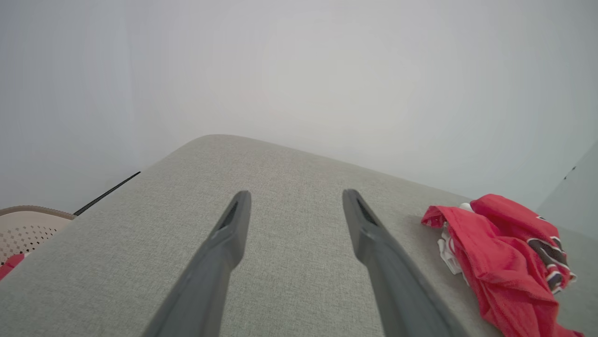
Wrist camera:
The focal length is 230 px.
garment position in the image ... (500,262)
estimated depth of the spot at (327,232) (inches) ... 12.4
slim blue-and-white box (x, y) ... Slim blue-and-white box not visible
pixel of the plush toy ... Plush toy not visible
